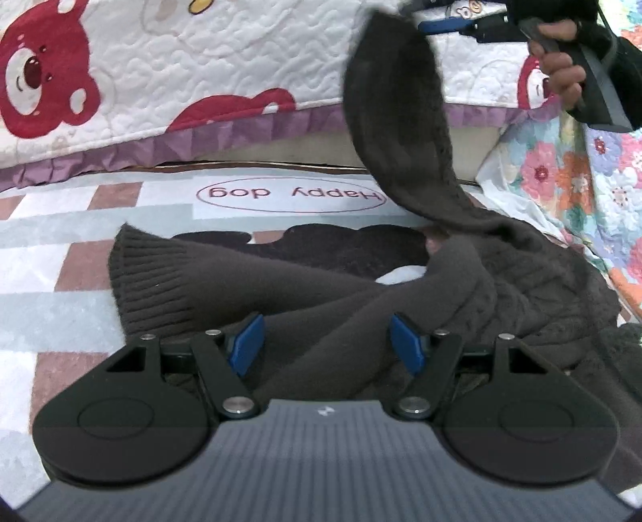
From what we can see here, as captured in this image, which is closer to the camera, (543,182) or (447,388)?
(447,388)

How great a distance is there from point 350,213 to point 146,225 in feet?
0.830

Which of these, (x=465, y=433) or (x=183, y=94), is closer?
(x=465, y=433)

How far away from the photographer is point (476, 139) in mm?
577

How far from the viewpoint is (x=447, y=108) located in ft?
1.587

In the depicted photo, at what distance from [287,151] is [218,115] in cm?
12.6

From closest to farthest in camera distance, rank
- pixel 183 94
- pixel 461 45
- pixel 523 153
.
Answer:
pixel 183 94, pixel 461 45, pixel 523 153

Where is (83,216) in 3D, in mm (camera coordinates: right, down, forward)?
(-285, -40, 269)

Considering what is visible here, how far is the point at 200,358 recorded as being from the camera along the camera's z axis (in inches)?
3.11

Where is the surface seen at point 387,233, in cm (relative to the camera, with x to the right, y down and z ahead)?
(7.9, -2.1, 37.7)

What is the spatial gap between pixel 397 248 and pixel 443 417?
307mm

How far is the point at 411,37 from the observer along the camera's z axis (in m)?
0.234

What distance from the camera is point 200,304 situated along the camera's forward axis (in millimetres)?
192

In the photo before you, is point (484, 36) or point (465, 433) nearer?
point (465, 433)

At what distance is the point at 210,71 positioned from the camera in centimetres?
34.0

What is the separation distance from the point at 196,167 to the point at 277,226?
18.1cm

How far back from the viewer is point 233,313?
0.197 m

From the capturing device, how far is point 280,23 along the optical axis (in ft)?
1.076

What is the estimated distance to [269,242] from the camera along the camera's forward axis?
31.2 cm

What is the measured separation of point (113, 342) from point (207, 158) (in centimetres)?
31.6

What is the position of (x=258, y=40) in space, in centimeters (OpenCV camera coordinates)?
(-9.2, -28.9, 33.5)

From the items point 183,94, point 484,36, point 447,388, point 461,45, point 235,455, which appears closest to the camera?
point 235,455

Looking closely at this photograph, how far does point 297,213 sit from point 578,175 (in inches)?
30.16
